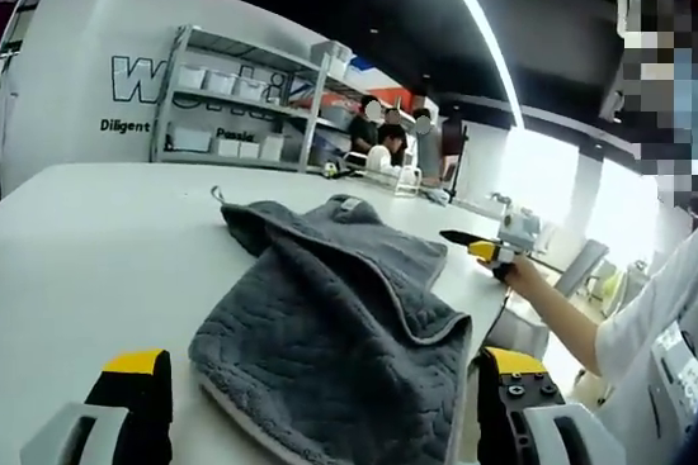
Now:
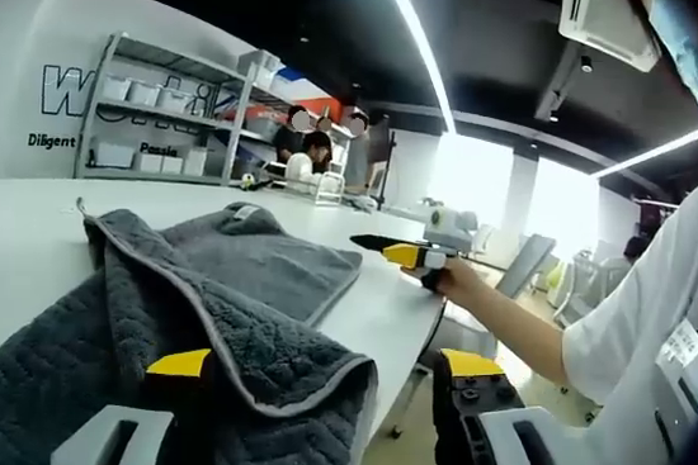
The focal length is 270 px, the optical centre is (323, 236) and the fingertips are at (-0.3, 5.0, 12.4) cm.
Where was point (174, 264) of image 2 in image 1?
[343, 246]
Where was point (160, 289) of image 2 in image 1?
[343, 264]
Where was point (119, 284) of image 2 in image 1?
[310, 260]
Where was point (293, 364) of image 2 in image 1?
[428, 313]
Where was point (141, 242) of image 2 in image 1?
[304, 230]
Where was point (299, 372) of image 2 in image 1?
[429, 320]
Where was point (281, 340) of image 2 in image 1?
[423, 298]
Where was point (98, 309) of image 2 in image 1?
[283, 278]
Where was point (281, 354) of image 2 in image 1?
[423, 306]
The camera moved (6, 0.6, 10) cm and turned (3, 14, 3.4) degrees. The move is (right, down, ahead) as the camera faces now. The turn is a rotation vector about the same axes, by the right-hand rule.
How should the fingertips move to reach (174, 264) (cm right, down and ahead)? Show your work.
Match in image 1: (343, 246)
Lens distortion: too large to triangulate
Depth by eye ≈ 19.2 cm
Right of the camera ≈ -11.9 cm
Down from the camera ≈ 2.2 cm
From the fingertips = (right, down, depth) - fingertips = (-11.9, 2.2, 19.2) - (-0.3, 5.0, 12.4) = (-11.6, -2.8, 6.8) cm
Between the fingers? no
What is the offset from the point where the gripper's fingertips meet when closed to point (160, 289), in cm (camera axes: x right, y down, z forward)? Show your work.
Match in image 1: (343, 264)
Lens distortion: too large to triangulate
Depth by eye ≈ 13.9 cm
Right of the camera ≈ -9.8 cm
Down from the camera ≈ 3.2 cm
From the fingertips = (right, down, depth) - fingertips = (-9.8, 3.2, 13.9) - (-0.3, 5.0, 12.4) = (-9.5, -1.8, 1.5) cm
Between the fingers? no
